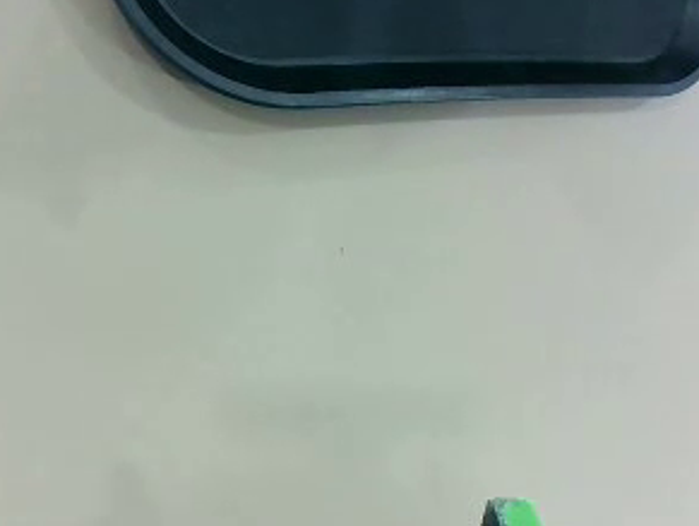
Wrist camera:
Q1. Which is the more faraway one, the spot at (363,498) or the spot at (39,102)? Tell me briefly.
A1. the spot at (363,498)

Q2. Which is the more faraway one, the spot at (92,58) or the spot at (476,70)? Tell me briefly.
A2. the spot at (476,70)

Q3. Which is the more faraway one, the spot at (56,150) or the spot at (479,32)? Tell me briefly.
A3. the spot at (479,32)

